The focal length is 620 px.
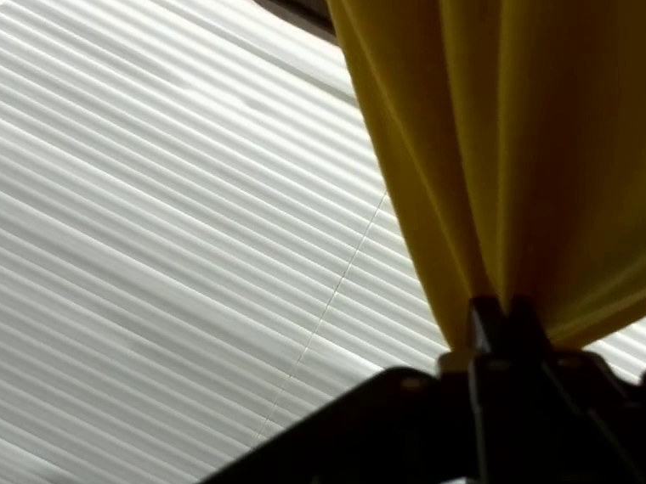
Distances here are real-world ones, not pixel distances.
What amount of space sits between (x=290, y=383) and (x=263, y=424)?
0.06 m

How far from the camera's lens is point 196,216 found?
2.706ft

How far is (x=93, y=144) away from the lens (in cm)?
84.4

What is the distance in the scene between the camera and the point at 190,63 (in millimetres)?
842

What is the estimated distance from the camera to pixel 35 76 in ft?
2.81

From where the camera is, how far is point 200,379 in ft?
2.63

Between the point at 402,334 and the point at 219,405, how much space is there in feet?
0.81

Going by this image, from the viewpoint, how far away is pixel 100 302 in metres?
0.82

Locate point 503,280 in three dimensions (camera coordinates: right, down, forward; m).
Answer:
(0.048, 0.010, 0.161)

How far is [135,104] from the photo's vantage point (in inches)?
33.24

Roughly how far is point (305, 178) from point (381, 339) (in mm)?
229

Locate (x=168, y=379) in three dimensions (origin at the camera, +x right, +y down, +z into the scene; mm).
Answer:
(-192, 174, 805)

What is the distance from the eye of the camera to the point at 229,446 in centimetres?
78.9

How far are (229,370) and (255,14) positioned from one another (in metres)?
0.46

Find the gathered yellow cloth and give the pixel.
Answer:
(633, 114)
